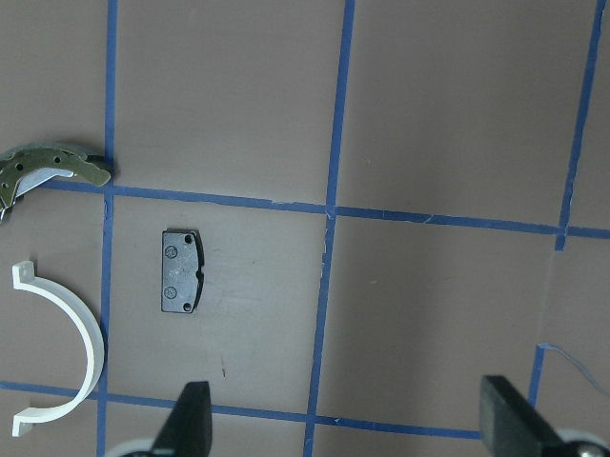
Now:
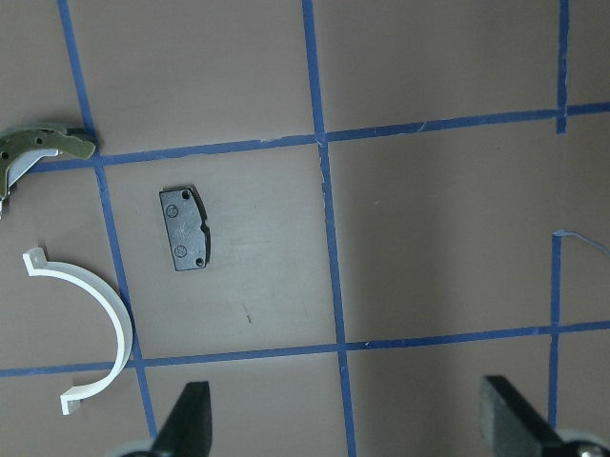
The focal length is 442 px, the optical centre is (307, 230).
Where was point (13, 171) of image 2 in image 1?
[24, 184]
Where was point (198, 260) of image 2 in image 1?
[186, 305]
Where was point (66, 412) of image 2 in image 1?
[15, 434]
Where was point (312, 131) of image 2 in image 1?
[323, 202]
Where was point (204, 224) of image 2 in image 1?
[200, 270]
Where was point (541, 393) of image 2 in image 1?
out of view
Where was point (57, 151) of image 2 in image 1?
[72, 173]
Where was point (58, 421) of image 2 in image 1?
[5, 442]
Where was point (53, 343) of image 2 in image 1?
[20, 359]
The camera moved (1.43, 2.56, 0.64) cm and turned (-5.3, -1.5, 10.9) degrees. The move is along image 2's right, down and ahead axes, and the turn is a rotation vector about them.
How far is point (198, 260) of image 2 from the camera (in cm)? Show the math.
Match in image 1: (186, 305)
Lens distortion: small
Corrected for the turn = (186, 305) rotated by (5.3, 1.5, -10.9) degrees = (212, 283)
Parallax in y = 283 - 260 = 23 px
Pixels from centre = 283 - 230 = 53 px
Depth = (focal length * move down - pixels from centre * move ahead) / parallax = (442 * 2.56 - 53 * 0.64) / 23 = (1131.52 - 33.92) / 23 = 1097.6 / 23 = 47.7 cm
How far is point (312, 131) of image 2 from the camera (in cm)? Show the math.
Match in image 1: (323, 202)
Lens distortion: small
Corrected for the turn = (323, 202) rotated by (5.3, 1.5, -10.9) degrees = (325, 157)
Parallax in y = 157 - 131 = 26 px
Pixels from centre = 157 - 230 = -73 px
Depth = (focal length * move down - pixels from centre * move ahead) / parallax = (442 * 2.56 - (-73) * 0.64) / 26 = (1131.52 - (-46.72)) / 26 = 1178.24 / 26 = 45.3 cm
